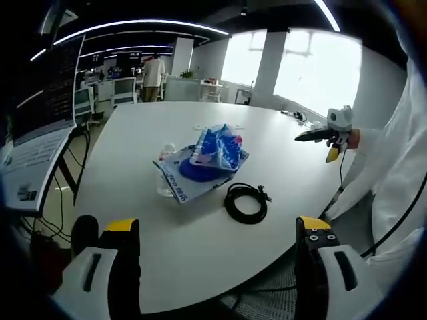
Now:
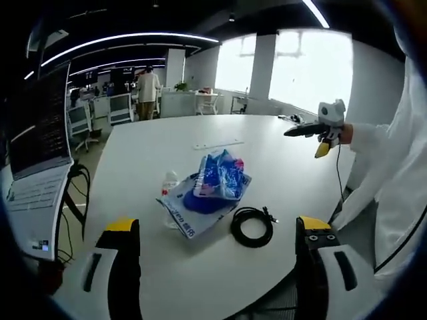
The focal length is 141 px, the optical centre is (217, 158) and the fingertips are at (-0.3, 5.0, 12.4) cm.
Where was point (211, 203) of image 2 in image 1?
[207, 172]
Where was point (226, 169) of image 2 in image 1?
[224, 143]
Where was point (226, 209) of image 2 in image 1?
[221, 179]
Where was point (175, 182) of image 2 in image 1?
[172, 151]
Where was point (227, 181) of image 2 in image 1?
[224, 153]
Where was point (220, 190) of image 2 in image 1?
[217, 158]
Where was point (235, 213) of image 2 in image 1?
[229, 187]
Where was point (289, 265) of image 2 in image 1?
[285, 245]
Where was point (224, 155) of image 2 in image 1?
[223, 130]
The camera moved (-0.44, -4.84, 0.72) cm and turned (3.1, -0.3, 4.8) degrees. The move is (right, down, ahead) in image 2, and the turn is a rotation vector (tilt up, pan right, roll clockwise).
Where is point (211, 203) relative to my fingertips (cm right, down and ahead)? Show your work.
In image 1: (207, 172)
Lens distortion: too large to triangulate
Estimated depth ≈ 28.8 cm
Right of the camera ≈ -1.2 cm
Down from the camera ≈ 9.6 cm
Offset = (right, down, depth) − fingertips = (-1.2, 9.6, 28.8) − (-0.3, 5.0, 12.4) = (-0.9, 4.6, 16.4) cm
Would closing now pinch that exact spot? no
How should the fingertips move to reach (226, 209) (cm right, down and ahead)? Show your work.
In image 1: (221, 179)
Lens distortion: too large to triangulate
Estimated depth ≈ 28.2 cm
Right of the camera ≈ 1.9 cm
Down from the camera ≈ 10.6 cm
Offset = (right, down, depth) − fingertips = (1.9, 10.6, 28.2) − (-0.3, 5.0, 12.4) = (2.2, 5.6, 15.8) cm
Would closing now pinch that exact spot? no
